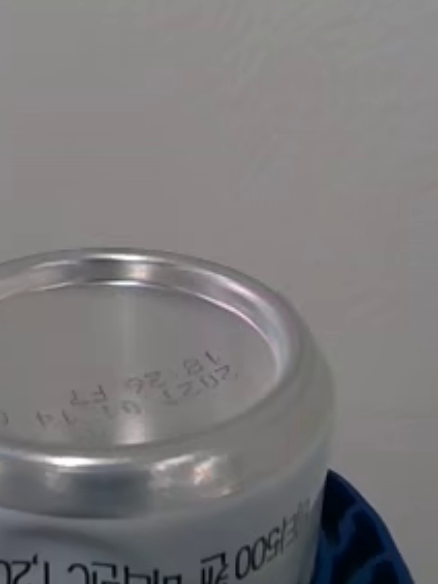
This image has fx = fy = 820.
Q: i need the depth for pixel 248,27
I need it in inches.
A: Around 8.7 inches.
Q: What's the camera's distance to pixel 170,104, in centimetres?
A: Roughly 23.5 centimetres from the viewpoint.
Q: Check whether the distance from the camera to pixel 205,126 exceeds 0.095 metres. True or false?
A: True.
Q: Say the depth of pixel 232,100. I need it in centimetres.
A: That's 22.9 centimetres.
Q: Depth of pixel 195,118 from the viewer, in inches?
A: I'd estimate 9.2 inches.
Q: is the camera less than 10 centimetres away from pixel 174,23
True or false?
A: False.
